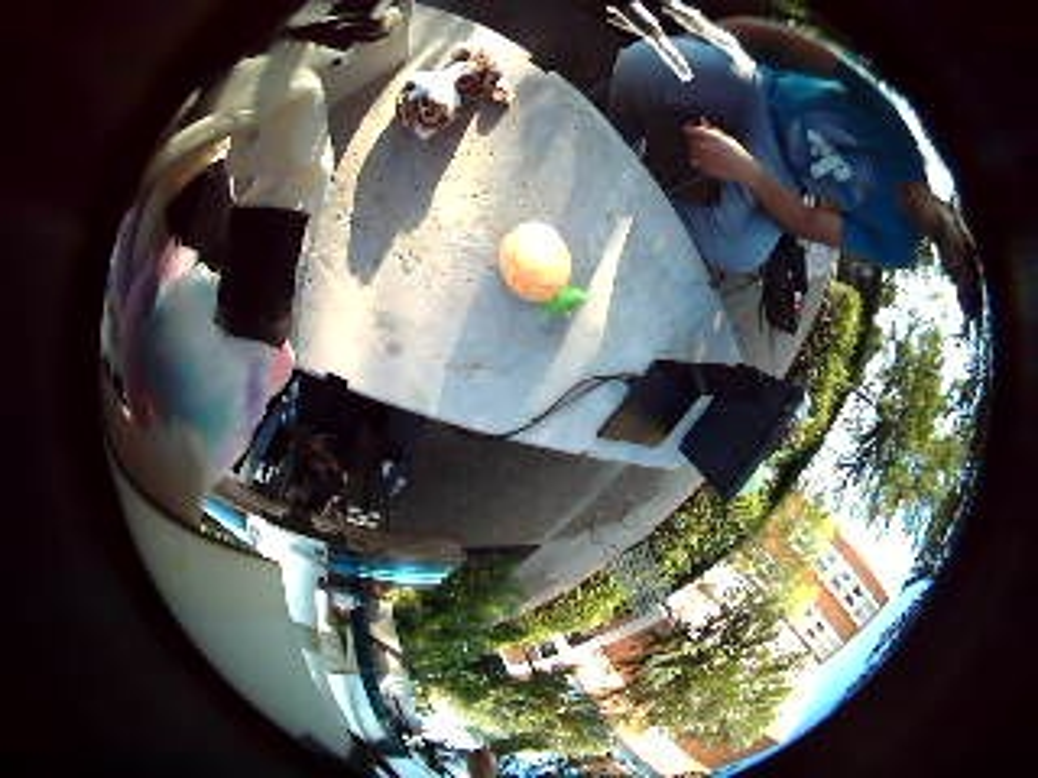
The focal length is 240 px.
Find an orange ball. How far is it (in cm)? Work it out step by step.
Position in the image: (536, 264)
Edges: (501, 260), (569, 260)
Apparent size = 569 - 501 = 68 px
Real size ~ 8.4 cm
Distance from the camera = focal length * real size / apparent size = 240 * 8.4 / 68 = 29.6 cm
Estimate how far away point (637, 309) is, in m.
0.478
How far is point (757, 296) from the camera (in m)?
1.625
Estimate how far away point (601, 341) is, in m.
0.478
